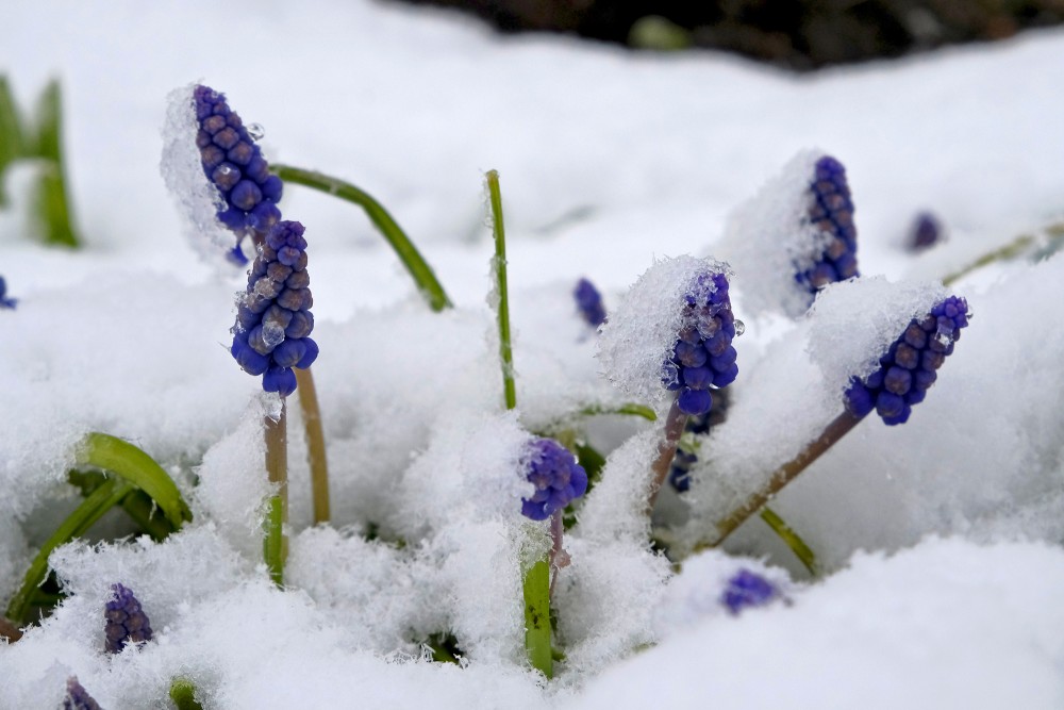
<question>Jaw opening for the green leaf at <381, 225>? (in cm)</question>
<answer>0.4 centimeters</answer>
<question>What would the muscari flower head at <235, 170> measure tip to tip?
Options: 3.2 centimeters | 2.0 centimeters</question>
<answer>3.2 centimeters</answer>
<question>What depth would a depth sensor at the camera report for the curved green stem at <502, 287>?
Options: 16.0 centimeters | 28.3 centimeters</question>
<answer>28.3 centimeters</answer>
<question>What's the length of the vector from the green leaf at <381, 225> to the curved green stem at <502, 287>?
Options: 6.1 centimeters | 10.5 centimeters</question>
<answer>6.1 centimeters</answer>
